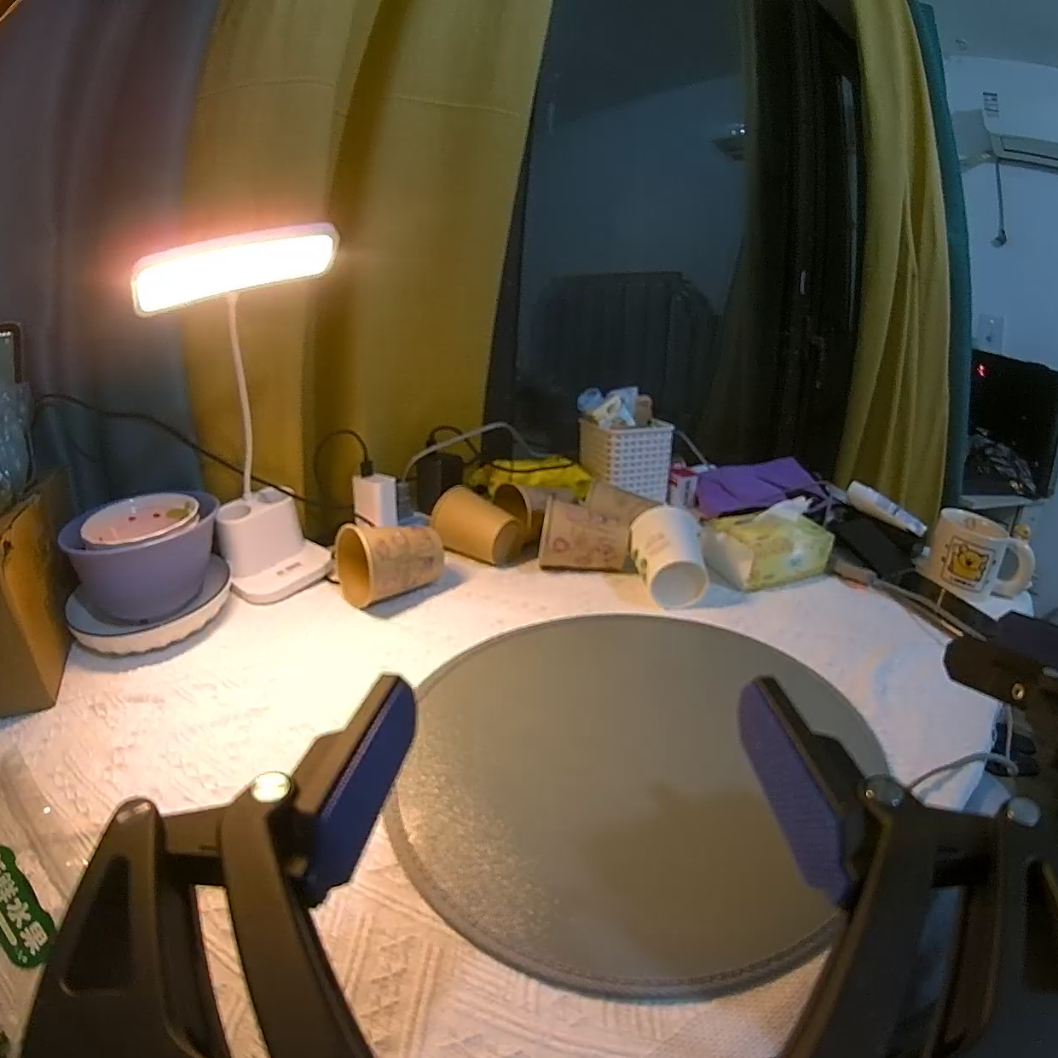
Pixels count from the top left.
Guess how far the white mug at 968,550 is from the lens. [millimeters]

roughly 466 mm

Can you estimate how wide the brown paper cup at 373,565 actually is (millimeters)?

roughly 60 mm

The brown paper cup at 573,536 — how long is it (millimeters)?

roughly 83 mm

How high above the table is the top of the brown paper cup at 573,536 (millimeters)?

roughly 60 mm

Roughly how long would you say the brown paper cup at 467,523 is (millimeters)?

roughly 100 mm

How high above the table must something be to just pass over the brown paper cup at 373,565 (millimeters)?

roughly 65 mm

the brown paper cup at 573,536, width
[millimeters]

roughly 58 mm

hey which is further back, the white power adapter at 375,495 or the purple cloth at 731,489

the purple cloth

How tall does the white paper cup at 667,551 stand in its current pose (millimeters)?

roughly 67 mm

